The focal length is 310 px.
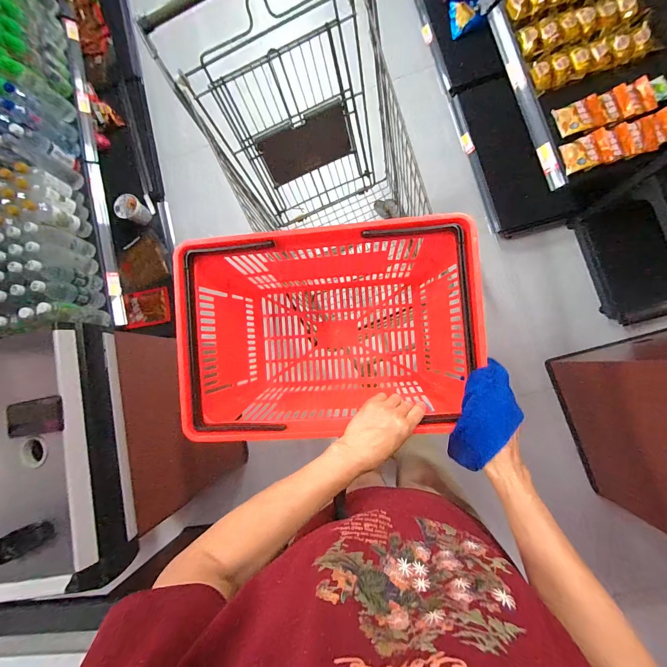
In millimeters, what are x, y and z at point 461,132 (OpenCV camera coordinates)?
(531, -834, 1298)

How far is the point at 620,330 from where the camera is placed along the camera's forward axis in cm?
114.3

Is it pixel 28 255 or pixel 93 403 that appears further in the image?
pixel 28 255

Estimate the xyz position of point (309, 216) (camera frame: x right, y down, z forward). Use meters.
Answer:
(-0.082, -0.403, 1.083)

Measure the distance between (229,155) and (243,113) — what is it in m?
0.114

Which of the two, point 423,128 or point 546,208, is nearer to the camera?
point 546,208

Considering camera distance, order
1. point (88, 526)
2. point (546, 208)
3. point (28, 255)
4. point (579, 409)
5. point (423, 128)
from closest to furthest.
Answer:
point (88, 526) → point (28, 255) → point (579, 409) → point (546, 208) → point (423, 128)

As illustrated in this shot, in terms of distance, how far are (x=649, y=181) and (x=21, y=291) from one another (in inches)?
76.23

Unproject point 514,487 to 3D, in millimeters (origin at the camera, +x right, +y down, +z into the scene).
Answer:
(222, 189, 384)

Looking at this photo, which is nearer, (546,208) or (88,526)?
(88,526)

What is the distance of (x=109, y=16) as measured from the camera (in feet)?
4.860

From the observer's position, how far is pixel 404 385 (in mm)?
652

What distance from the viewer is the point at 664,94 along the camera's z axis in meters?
0.842

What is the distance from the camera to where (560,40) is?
0.905 m

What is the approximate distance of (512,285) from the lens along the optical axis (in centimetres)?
132.2

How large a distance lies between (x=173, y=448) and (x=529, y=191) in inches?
64.05

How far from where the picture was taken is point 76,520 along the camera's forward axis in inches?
24.92

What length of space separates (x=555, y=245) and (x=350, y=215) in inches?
32.29

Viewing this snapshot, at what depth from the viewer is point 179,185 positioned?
5.690ft

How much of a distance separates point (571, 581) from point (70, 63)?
6.668 ft

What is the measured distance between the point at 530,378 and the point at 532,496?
105.3 centimetres

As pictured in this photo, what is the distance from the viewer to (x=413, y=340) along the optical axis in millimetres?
707

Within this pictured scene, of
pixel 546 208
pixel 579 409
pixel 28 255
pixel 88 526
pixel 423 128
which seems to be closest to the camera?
pixel 88 526
